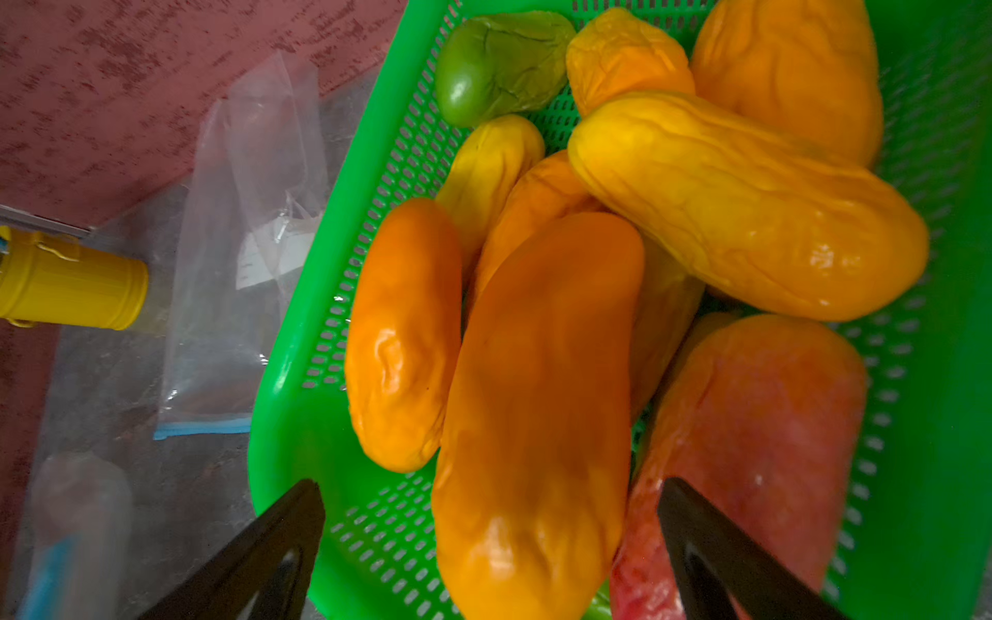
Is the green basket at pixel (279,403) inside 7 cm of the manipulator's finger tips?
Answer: nope
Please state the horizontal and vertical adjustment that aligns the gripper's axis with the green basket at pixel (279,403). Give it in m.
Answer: 0.118 m left / 0.044 m down
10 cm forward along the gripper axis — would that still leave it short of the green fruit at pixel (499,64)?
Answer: yep
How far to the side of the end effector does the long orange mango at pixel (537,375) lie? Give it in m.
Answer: 0.016 m right
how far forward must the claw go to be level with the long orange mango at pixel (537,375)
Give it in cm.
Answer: 3.8 cm
